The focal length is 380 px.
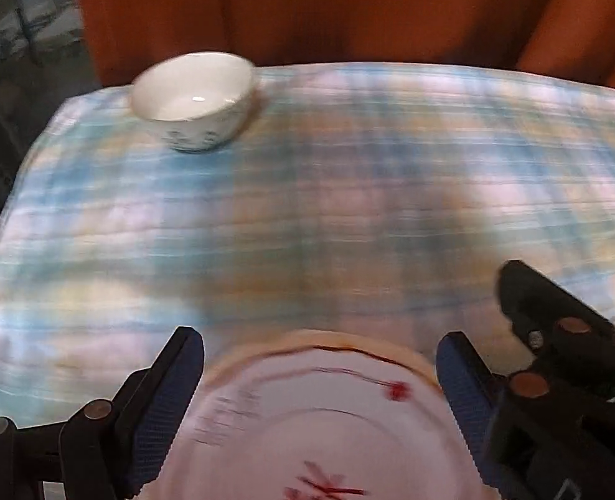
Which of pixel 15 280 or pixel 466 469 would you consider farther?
pixel 15 280

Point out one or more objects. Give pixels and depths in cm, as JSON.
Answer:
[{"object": "stacked plates", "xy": [320, 477], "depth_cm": 19.3}]

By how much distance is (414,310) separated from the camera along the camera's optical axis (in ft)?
0.922

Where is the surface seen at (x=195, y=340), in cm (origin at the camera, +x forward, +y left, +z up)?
(11.4, 3.5, -2.8)

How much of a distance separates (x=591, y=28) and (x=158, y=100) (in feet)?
2.069

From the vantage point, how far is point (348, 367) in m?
0.206

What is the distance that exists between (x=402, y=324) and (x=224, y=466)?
16.0cm

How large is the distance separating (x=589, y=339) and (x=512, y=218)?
295mm

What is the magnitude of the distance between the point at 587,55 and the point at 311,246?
0.584 meters

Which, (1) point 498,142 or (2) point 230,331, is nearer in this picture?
(2) point 230,331

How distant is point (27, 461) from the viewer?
0.063 meters

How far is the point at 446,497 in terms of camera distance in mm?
173

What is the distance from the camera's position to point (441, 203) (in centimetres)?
34.0

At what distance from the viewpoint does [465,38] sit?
45.0 centimetres

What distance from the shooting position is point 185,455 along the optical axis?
18.0 centimetres

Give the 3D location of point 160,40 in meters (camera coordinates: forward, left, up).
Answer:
(0.406, 0.187, 0.261)

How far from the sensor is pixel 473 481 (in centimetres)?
16.9

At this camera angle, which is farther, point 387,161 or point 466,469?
point 387,161
